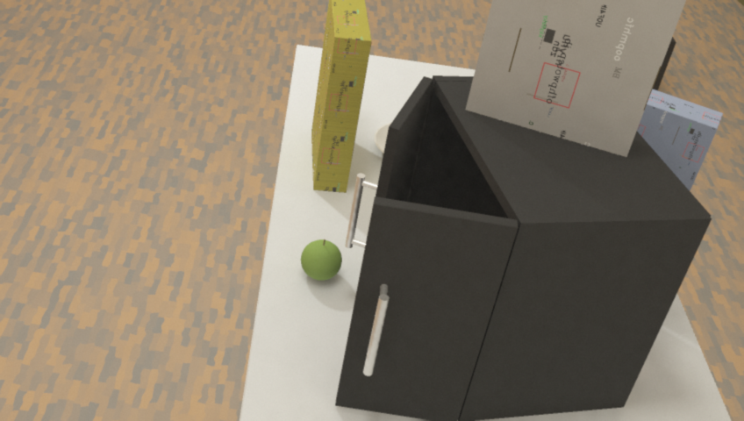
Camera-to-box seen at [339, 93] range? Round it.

1.4 meters

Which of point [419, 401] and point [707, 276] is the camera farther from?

point [707, 276]

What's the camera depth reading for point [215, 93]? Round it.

3.5 meters

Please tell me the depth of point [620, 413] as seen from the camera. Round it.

1.2 meters

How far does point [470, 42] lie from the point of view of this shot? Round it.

4.3 meters

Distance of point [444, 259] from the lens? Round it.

1.0 meters

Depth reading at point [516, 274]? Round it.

1.0 meters

